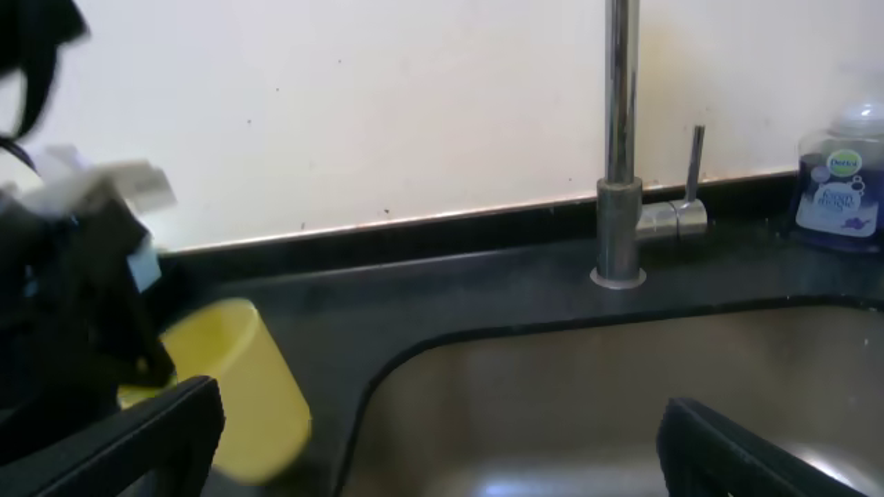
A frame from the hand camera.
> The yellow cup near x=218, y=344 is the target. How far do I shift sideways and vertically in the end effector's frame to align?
14.2 cm left, 10.8 cm down
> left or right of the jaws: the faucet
Right
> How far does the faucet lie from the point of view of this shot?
Approximately 37.2 cm
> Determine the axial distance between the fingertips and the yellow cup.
Approximately 15.0 cm
